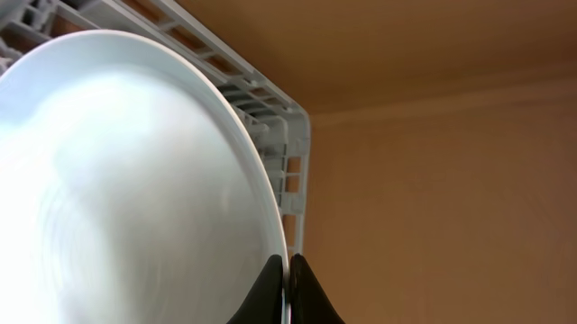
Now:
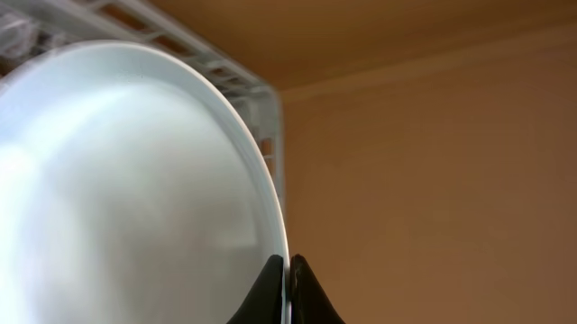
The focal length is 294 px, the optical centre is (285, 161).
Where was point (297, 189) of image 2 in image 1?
[319, 209]
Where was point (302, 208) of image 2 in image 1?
[321, 228]
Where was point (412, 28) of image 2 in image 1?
[444, 67]
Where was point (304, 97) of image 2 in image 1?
[334, 122]
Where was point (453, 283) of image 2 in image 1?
out of view
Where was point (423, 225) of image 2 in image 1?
[441, 259]
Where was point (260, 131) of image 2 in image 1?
[288, 150]
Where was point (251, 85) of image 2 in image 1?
[287, 105]
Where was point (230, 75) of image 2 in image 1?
[270, 94]
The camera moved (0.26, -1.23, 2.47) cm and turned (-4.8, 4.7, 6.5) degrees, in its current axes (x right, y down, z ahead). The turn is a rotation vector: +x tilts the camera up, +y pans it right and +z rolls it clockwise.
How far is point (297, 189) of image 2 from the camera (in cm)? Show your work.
Match in image 1: (319, 209)
Lens distortion: small
With the camera's turn undone = (319, 209) rotated by (4.8, -4.7, -6.5) degrees = (298, 181)
Shift in y = 181 − 189 = -8 px, too small to triangulate
Estimated depth ≈ 53.8 cm
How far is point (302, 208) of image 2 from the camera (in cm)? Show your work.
Match in image 1: (321, 228)
Lens distortion: small
With the camera's turn undone = (321, 228) rotated by (4.8, -4.7, -6.5) degrees = (302, 199)
Shift in y = 199 − 208 = -9 px, too small to triangulate
Estimated depth ≈ 52.9 cm
